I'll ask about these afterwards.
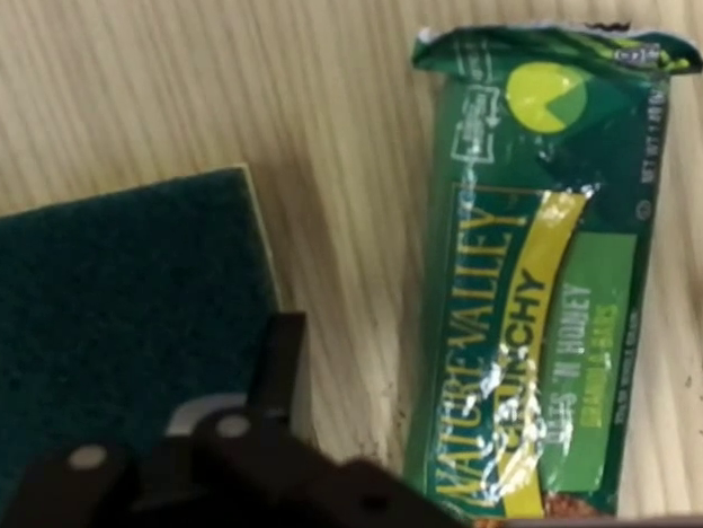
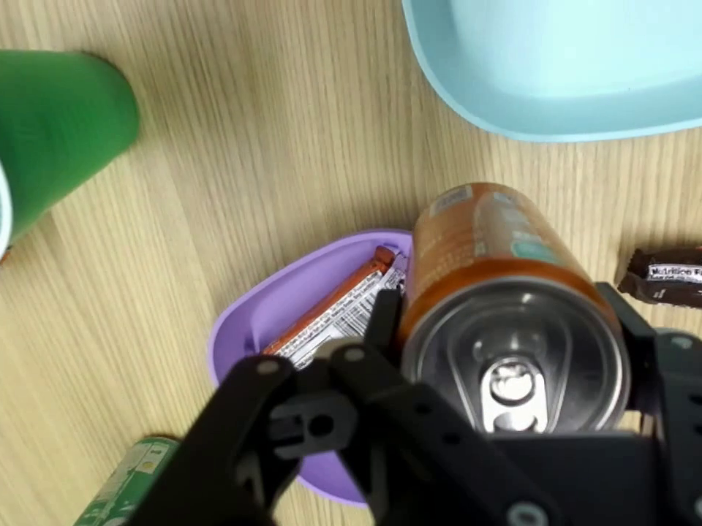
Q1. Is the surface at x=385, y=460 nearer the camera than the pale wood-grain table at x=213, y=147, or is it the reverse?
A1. surface at x=385, y=460

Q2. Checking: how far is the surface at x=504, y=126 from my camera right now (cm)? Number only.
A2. 24.1

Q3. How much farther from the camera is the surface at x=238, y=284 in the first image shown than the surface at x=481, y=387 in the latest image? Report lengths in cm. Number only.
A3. 3.0

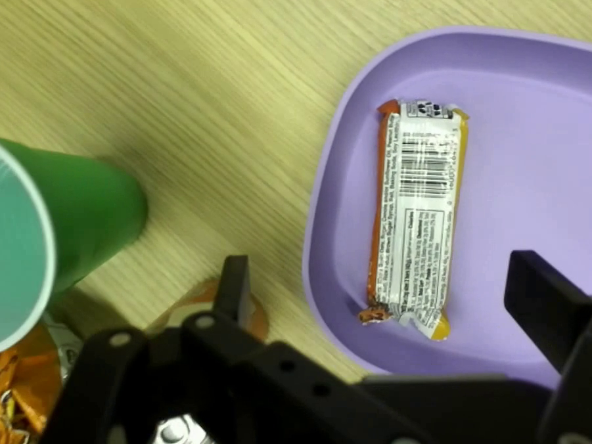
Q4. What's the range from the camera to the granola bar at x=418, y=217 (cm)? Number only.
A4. 24.2

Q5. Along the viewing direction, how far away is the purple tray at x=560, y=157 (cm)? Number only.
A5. 25.8

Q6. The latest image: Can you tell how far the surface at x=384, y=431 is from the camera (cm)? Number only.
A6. 7.1

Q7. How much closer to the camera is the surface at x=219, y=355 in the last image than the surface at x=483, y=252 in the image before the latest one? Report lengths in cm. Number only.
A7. 3.7

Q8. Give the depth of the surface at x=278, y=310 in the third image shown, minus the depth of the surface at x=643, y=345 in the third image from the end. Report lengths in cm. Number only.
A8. 10.7

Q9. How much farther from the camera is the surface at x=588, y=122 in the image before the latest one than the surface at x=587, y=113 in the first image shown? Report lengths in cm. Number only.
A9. 9.2

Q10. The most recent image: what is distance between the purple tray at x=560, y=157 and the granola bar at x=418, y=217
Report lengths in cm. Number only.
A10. 8.7

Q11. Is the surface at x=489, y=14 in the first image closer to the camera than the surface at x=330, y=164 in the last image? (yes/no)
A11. Yes

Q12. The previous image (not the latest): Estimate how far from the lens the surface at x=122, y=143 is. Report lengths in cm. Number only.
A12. 29.1

